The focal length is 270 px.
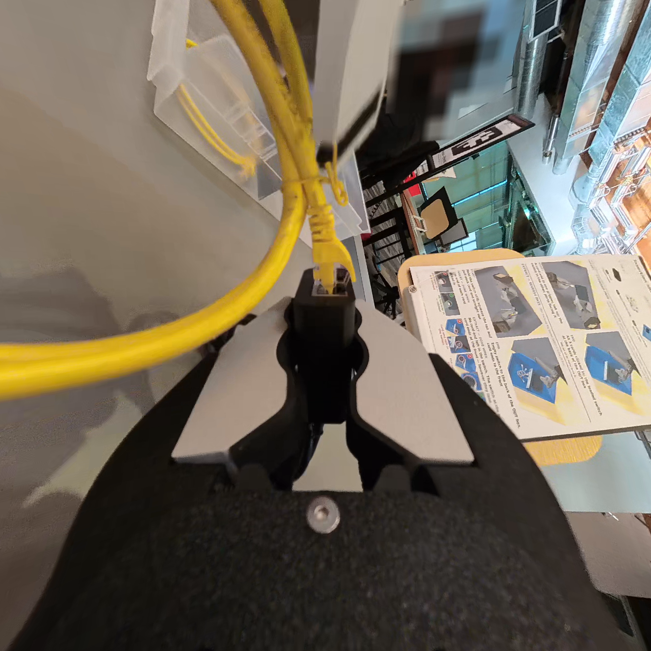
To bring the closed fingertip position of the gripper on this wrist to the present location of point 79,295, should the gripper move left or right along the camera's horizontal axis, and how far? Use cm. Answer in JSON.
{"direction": "left", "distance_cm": 14.7}

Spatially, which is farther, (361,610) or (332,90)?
(332,90)

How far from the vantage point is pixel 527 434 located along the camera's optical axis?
376 millimetres

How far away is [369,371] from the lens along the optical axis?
0.281 ft

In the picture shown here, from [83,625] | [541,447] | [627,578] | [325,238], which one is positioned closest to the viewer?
[83,625]

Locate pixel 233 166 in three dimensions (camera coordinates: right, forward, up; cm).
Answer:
(-10.2, 30.4, 17.7)

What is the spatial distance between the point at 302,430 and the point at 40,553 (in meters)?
0.143

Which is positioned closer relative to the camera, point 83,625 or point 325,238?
point 83,625

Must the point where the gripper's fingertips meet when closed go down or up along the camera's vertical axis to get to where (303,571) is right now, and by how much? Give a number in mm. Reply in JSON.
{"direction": "down", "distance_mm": 49}

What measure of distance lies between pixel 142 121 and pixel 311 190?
0.833 ft

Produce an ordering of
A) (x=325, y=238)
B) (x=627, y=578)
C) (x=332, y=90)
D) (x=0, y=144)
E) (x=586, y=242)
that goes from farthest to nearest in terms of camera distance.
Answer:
1. (x=627, y=578)
2. (x=586, y=242)
3. (x=0, y=144)
4. (x=325, y=238)
5. (x=332, y=90)

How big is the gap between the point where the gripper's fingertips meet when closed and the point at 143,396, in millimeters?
137

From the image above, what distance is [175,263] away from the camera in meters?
0.226

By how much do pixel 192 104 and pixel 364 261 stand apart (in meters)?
0.542

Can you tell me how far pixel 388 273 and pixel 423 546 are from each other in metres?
4.566

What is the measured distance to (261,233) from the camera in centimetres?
35.0

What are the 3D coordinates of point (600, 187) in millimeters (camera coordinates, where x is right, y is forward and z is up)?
(3651, 3629, 1831)

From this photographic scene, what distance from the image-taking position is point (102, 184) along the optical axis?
0.193 metres

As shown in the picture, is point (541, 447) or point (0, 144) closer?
point (0, 144)

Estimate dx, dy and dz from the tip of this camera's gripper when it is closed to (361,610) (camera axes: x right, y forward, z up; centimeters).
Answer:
(0.5, -10.4, -5.1)

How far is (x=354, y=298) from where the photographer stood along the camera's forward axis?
92 mm

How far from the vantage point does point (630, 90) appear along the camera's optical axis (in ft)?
8.739

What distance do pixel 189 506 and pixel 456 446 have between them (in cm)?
5.9

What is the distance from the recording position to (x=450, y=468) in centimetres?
6.0

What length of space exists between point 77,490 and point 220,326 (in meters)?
0.151

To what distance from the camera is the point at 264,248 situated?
34.5 centimetres

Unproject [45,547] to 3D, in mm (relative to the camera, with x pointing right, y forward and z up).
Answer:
(-129, 126, -102)
